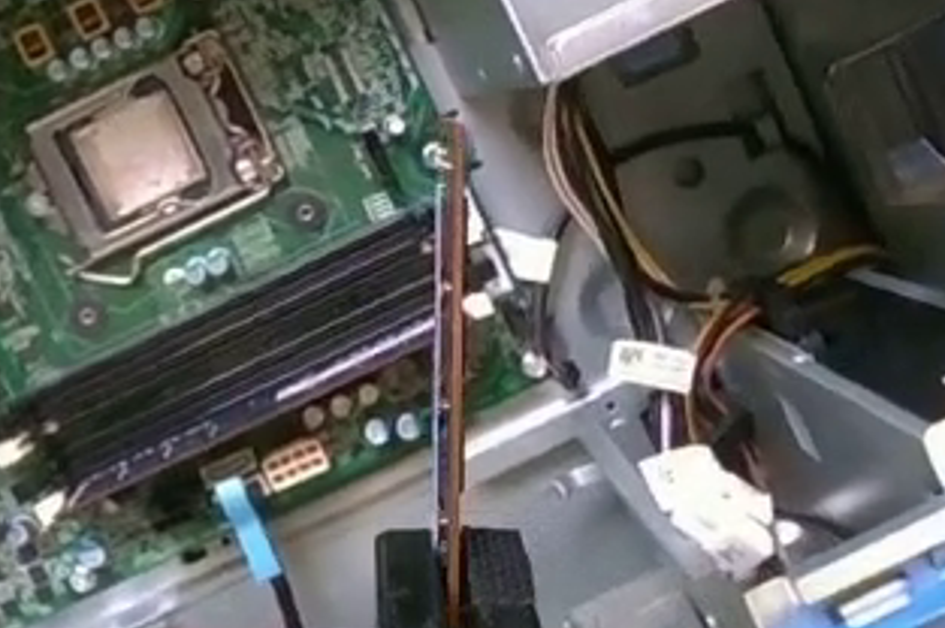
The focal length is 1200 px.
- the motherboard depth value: 37 cm
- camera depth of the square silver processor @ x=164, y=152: 36 cm
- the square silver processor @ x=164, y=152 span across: 7 cm
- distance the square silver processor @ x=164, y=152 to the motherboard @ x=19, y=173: 5 cm
